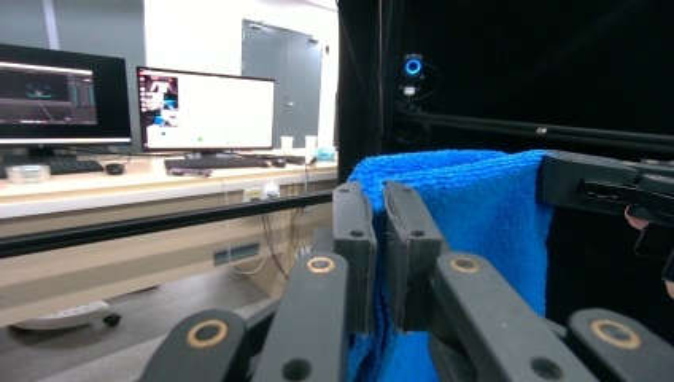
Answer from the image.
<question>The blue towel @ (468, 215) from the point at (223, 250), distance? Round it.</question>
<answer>Approximately 1.5 m.</answer>
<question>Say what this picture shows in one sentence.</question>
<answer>A gripper is next to a blue cloth held up by another gripper, with a computer desk in the background.</answer>
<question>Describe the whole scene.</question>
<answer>Dark gripper fingers are in the foreground by a bright blue cloth, which another dark gripper is holding at the right. On the left is a light-coloured desk with two monitors, keyboards and some cups, with a grey door behind it. The background on the right is black, with a device showing a glowing blue ring.</answer>
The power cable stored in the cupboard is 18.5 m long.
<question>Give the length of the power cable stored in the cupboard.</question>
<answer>18.5 m</answer>
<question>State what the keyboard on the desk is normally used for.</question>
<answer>It is used for typing and entering commands into a computer.</answer>
